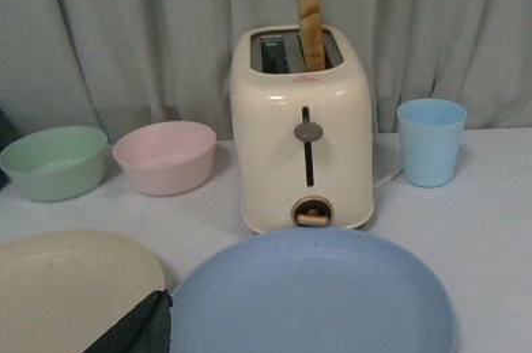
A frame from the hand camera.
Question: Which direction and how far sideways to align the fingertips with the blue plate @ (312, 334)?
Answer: left by 20 mm

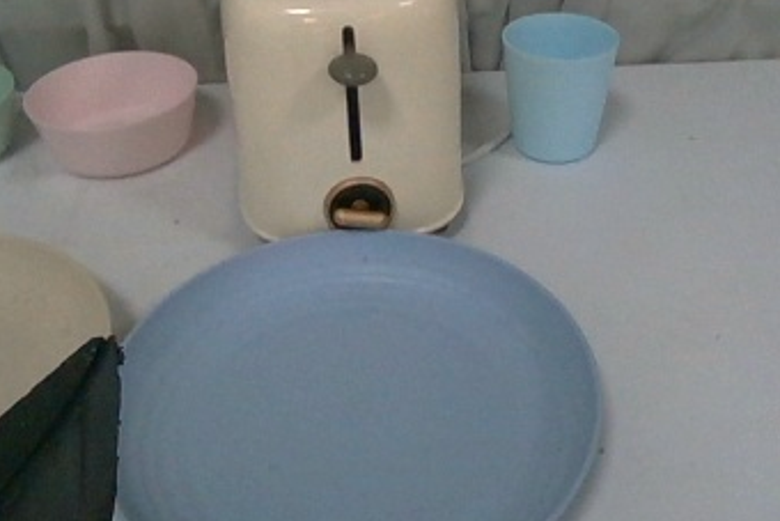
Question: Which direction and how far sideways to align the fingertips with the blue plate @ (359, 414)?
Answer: left by 20 mm

